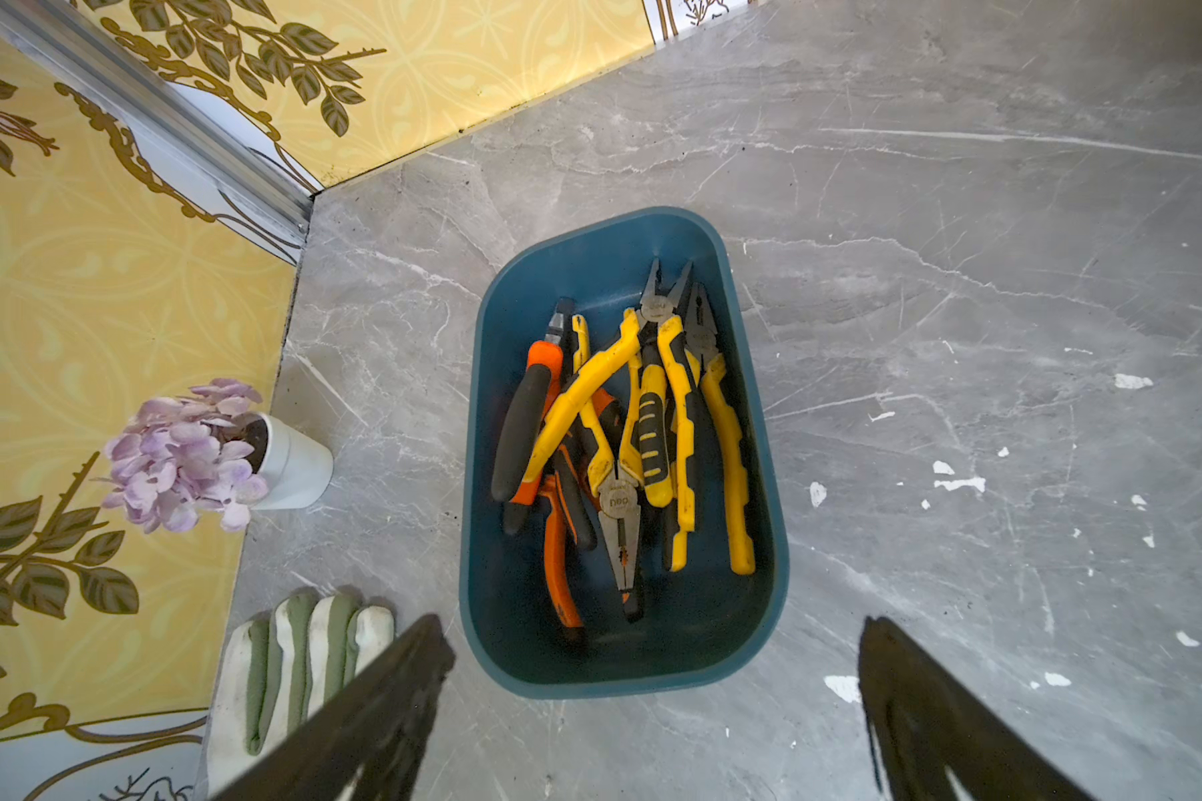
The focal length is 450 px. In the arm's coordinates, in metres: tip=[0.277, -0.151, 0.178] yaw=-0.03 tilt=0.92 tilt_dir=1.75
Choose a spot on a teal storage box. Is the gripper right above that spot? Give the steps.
Teal storage box: at (705, 627)
Where the gripper would land: (726, 619)
Offset right in the picture ~ -0.012 m
Offset up in the picture ~ -0.004 m
Picture right, in the arm's axes = (cos(yaw), sin(yaw)) = (cos(-0.03), sin(-0.03)) = (1.000, -0.030)
Picture up, in the arm's axes = (-sin(yaw), cos(yaw)) = (0.030, 1.000)
Move = offset right * picture right + offset up * picture up = -0.012 * (1.000, -0.030) + (-0.004) * (0.030, 1.000) = (-0.012, -0.004) m
New position = tip + move = (0.277, -0.151) + (-0.012, -0.004) = (0.265, -0.155) m
Distance to move = sqrt((-0.012)**2 + (-0.004)**2) = 0.013 m
Lined up (within 0.02 m)? 0.013 < 0.02, so yes
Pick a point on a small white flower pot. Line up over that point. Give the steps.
Small white flower pot: at (296, 471)
Where the gripper would land: (726, 619)
Offset right in the picture ~ -0.311 m
Offset up in the picture ~ 0.093 m
Picture right, in the arm's axes = (cos(yaw), sin(yaw)) = (cos(-0.03), sin(-0.03)) = (1.000, -0.030)
Picture up, in the arm's axes = (-sin(yaw), cos(yaw)) = (0.030, 1.000)
Move = offset right * picture right + offset up * picture up = -0.311 * (1.000, -0.030) + 0.093 * (0.030, 1.000) = (-0.308, 0.102) m
New position = tip + move = (0.277, -0.151) + (-0.308, 0.102) = (-0.031, -0.049) m
Distance to move = sqrt((-0.308)**2 + 0.102**2) = 0.324 m
Lined up already (within 0.02 m)? 0.324 >= 0.02, so no
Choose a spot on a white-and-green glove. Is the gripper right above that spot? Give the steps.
White-and-green glove: at (291, 660)
Where the gripper would land: (726, 619)
Offset right in the picture ~ -0.299 m
Offset up in the picture ~ -0.025 m
Picture right, in the arm's axes = (cos(yaw), sin(yaw)) = (cos(-0.03), sin(-0.03)) = (1.000, -0.030)
Picture up, in the arm's axes = (-sin(yaw), cos(yaw)) = (0.030, 1.000)
Move = offset right * picture right + offset up * picture up = -0.299 * (1.000, -0.030) + (-0.025) * (0.030, 1.000) = (-0.300, -0.016) m
New position = tip + move = (0.277, -0.151) + (-0.300, -0.016) = (-0.023, -0.167) m
Distance to move = sqrt((-0.300)**2 + (-0.016)**2) = 0.300 m
Lined up (within 0.02 m)? 0.300 >= 0.02, so no
